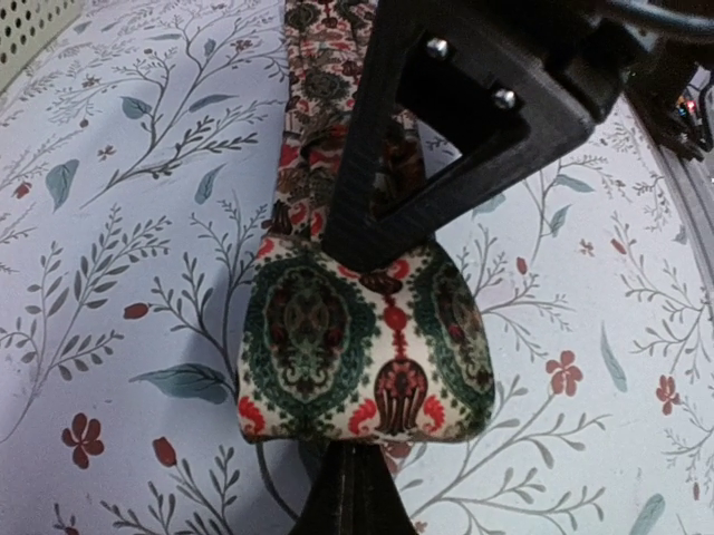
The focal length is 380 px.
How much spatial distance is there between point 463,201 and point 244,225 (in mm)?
83

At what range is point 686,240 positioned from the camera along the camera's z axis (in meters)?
0.181

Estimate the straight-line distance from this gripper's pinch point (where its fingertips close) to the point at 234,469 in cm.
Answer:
3.6

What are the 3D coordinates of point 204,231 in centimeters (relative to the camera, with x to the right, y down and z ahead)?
(-5.7, -1.2, 13.8)

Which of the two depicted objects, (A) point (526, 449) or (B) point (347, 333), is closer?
(B) point (347, 333)

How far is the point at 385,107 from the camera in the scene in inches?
3.61

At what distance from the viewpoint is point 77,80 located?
18.9 centimetres

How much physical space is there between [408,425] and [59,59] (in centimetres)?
33.5

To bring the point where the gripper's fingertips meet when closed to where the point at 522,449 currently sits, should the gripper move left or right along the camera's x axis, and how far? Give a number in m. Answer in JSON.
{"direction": "right", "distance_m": 0.056}

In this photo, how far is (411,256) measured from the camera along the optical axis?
4.18 inches

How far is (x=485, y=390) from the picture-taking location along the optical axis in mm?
83

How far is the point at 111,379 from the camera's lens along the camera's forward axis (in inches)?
4.02

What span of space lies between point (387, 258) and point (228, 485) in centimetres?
8.0

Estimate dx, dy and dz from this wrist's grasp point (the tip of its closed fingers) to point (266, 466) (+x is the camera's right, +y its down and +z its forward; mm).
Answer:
(-26, 7, 3)

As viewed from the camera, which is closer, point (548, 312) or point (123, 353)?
point (123, 353)

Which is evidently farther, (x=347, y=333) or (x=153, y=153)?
(x=153, y=153)

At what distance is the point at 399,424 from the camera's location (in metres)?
0.080

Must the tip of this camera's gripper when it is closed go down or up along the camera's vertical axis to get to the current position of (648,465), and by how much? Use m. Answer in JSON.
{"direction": "down", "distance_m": 0.029}

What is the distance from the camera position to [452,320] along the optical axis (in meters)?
0.089

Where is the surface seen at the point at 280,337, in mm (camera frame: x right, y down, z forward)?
(-16, 16, 79)

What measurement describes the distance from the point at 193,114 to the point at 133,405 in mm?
144

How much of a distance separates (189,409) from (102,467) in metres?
0.036

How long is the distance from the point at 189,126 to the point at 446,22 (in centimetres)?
14.0

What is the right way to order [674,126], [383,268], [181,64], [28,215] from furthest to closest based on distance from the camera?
1. [674,126]
2. [181,64]
3. [28,215]
4. [383,268]

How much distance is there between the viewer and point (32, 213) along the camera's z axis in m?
0.131

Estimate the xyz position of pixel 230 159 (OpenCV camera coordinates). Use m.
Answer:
(-0.055, -0.046, 0.160)

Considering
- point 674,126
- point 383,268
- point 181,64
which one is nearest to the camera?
point 383,268
